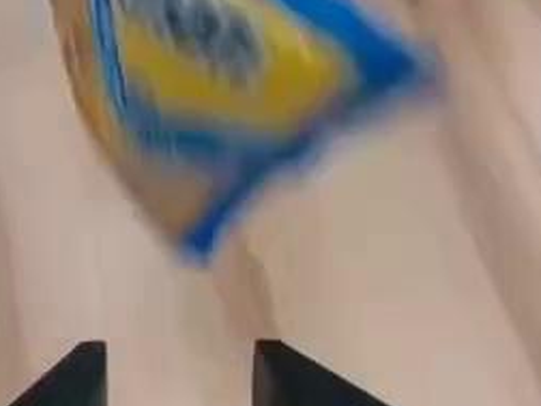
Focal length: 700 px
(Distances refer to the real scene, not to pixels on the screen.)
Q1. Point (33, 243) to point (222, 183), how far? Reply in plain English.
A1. Measured point to point, point (33, 243) and point (222, 183) are 0.226 m apart.

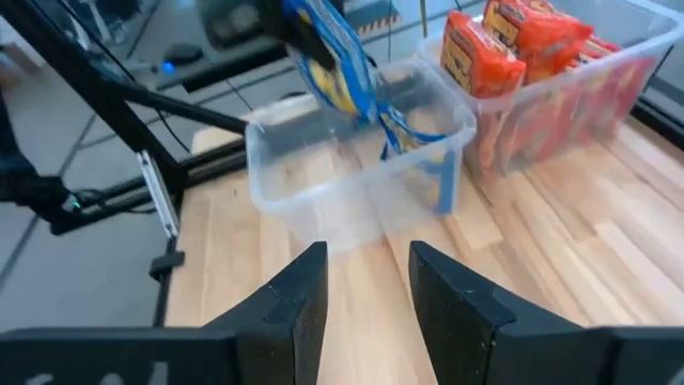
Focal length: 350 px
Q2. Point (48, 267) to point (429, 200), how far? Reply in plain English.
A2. Measured point to point, point (48, 267) and point (429, 200) are 2.372 m apart.

